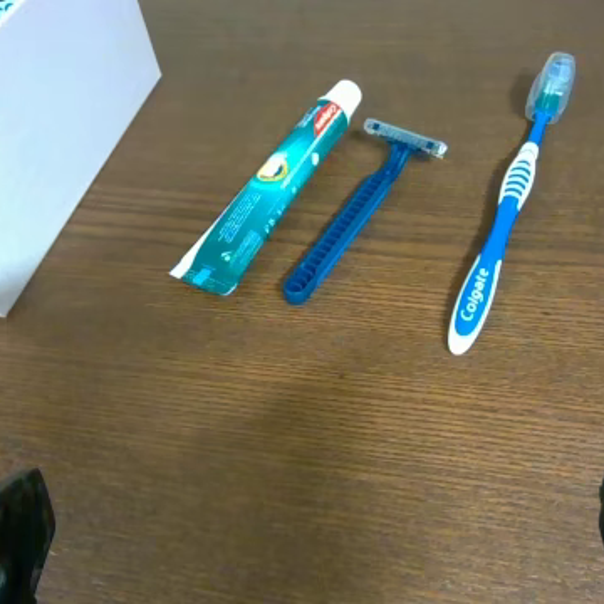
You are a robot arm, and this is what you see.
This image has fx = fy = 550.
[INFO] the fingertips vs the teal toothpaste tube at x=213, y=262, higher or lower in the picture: Lower
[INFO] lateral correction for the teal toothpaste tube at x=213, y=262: Left
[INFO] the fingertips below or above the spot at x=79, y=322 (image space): Below
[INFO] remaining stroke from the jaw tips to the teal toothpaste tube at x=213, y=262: 0.160 m
